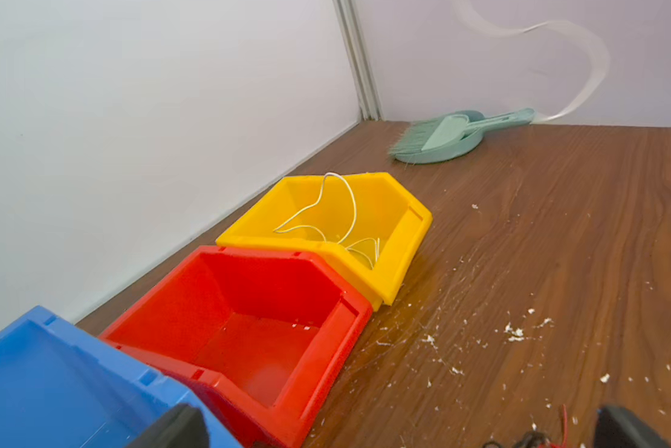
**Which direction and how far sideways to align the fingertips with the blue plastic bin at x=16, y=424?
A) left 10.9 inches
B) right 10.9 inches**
A

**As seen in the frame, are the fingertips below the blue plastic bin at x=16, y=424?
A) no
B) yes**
A

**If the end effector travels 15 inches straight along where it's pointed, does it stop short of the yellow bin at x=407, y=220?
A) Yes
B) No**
B

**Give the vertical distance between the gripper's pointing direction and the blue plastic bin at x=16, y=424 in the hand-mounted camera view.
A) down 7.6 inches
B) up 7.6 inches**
A

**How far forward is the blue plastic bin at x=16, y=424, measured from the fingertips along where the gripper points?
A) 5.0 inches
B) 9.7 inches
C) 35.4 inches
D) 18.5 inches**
A

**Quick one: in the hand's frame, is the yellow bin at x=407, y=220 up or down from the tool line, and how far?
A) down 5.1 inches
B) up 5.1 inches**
A

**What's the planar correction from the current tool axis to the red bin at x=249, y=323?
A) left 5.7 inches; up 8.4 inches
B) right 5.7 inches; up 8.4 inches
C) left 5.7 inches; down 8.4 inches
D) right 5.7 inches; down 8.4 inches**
C

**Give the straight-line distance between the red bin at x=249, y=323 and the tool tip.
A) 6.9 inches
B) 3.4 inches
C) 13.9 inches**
C

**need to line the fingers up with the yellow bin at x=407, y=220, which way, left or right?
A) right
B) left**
A

